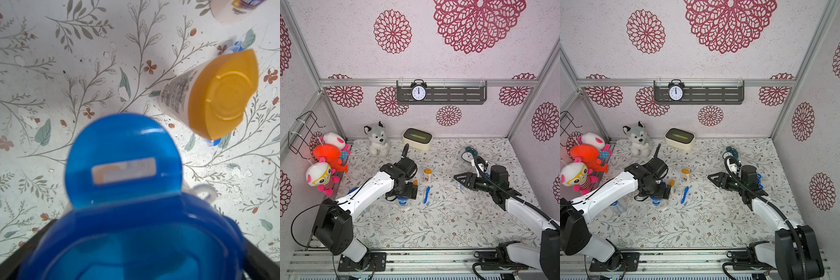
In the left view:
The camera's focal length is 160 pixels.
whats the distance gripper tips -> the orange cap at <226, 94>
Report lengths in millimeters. 85mm
